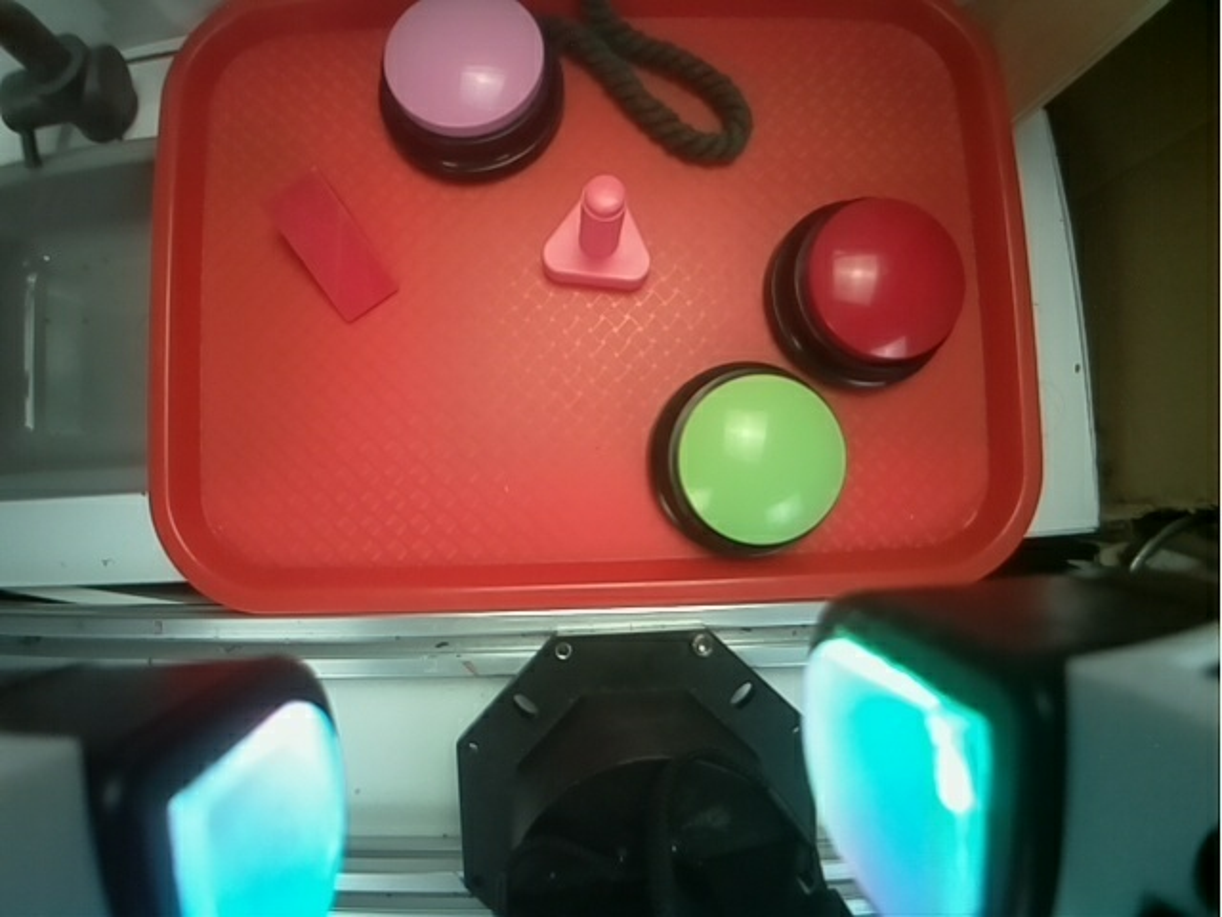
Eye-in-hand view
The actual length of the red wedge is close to 7 cm.
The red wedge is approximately 3 cm in width.
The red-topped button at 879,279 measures 7 cm across.
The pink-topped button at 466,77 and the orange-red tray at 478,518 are 19 cm apart.
